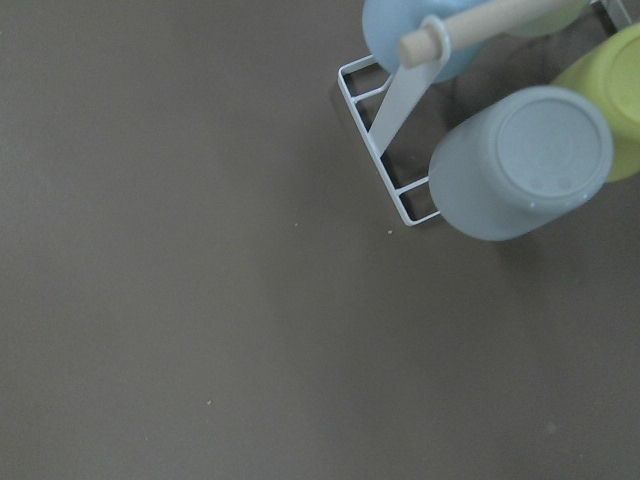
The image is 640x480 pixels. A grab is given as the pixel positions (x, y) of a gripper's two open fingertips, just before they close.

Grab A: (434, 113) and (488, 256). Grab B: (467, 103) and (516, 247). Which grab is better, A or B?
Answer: B

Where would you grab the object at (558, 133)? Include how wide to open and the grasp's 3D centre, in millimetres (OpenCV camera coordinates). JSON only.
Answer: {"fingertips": [[471, 95], [552, 240]], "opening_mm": 80, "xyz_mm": [93, -37, 225]}

